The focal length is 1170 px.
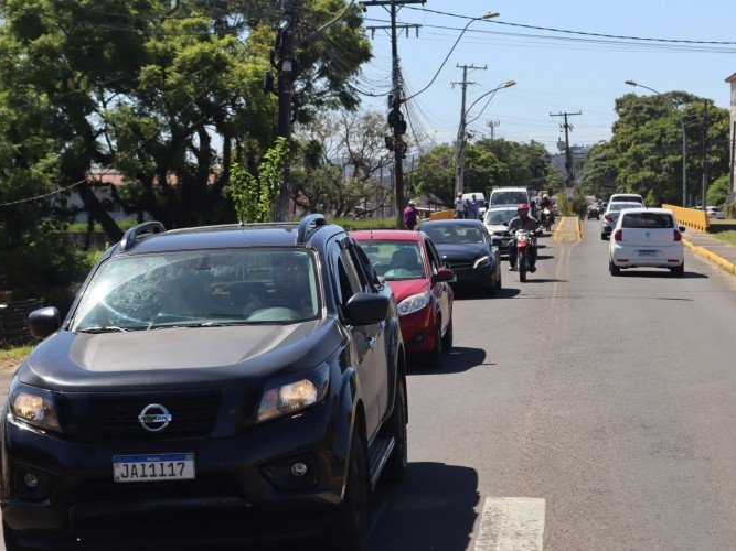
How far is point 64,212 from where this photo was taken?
1732 inches

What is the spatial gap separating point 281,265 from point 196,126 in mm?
40996

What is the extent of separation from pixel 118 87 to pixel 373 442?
40540mm

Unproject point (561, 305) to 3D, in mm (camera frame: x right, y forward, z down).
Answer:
(3572, 21535, 561)

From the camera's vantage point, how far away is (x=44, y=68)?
4318 centimetres

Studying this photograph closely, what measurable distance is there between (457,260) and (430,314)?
9635mm

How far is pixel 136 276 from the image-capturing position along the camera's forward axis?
668 centimetres

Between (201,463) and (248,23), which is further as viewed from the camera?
(248,23)

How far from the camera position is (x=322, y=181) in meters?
73.1

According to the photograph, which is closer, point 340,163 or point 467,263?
point 467,263

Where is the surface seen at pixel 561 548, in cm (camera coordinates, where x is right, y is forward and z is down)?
(104, 628, 147)

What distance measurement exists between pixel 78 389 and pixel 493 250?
19.0 metres

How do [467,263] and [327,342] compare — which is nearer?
[327,342]

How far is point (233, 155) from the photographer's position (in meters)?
51.4

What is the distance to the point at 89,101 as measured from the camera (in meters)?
44.3

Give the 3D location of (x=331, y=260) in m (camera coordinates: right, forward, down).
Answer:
(-0.22, 6.92, -0.09)

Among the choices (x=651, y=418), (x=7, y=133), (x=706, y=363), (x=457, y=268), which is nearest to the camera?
(x=651, y=418)

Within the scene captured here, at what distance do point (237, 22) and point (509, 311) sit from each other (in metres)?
43.2

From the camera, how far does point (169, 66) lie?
45.8 metres

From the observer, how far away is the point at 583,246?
146 ft

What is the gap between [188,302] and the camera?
6.45 metres

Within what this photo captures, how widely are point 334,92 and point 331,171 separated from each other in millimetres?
16033

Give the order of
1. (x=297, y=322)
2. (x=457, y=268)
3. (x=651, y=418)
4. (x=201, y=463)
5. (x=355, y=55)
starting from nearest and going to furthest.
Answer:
(x=201, y=463) < (x=297, y=322) < (x=651, y=418) < (x=457, y=268) < (x=355, y=55)
